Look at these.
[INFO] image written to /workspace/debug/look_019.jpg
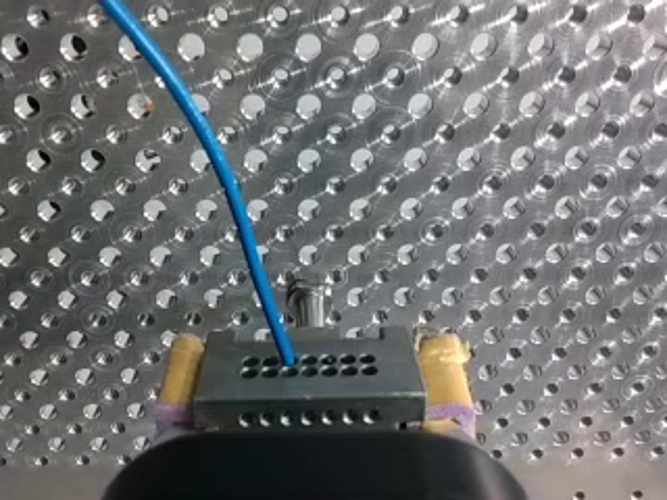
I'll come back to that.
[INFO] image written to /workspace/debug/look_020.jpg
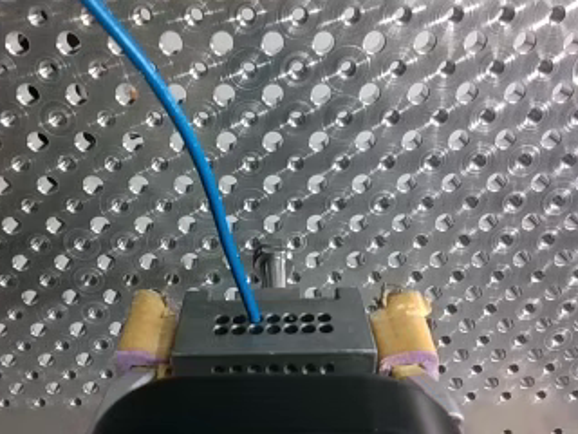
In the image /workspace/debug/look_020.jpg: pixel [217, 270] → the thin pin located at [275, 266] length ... 0.030 m
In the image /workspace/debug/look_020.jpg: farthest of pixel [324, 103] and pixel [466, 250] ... pixel [466, 250]
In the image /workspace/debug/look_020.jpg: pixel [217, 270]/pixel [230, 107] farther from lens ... pixel [217, 270]
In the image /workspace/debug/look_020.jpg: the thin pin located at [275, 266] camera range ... 0.256 m
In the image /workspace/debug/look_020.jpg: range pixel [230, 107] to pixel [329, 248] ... 0.083 m
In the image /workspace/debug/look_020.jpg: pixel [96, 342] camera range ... 0.282 m
